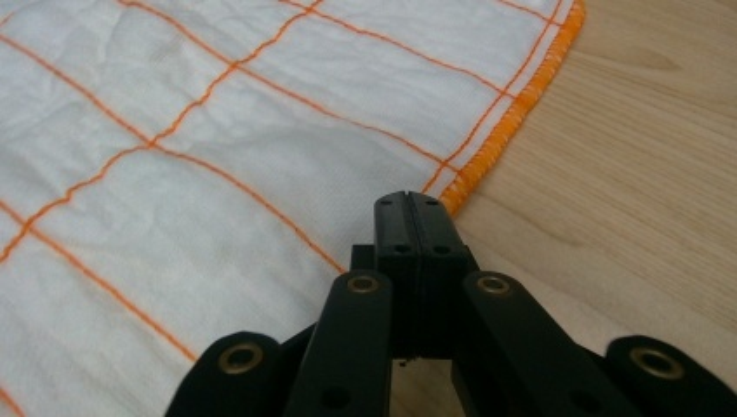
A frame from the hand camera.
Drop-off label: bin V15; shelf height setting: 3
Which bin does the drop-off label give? The label gives bin V15.
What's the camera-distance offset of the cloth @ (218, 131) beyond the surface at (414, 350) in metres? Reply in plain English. The extra depth of the cloth @ (218, 131) over the surface at (414, 350) is 0.051 m.
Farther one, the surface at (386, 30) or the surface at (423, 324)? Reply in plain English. Looking at the surface at (386, 30) and the surface at (423, 324), the one further back is the surface at (386, 30).
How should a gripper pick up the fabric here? Pinch it gently by an edge and lift slowly.
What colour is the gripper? Black
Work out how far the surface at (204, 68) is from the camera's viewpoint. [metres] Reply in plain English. Along the camera's viewing axis, the surface at (204, 68) is 0.144 m out.
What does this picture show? A black gripper with its jaws closed is over a white cloth with orange lines, which lies on a wooden surface.
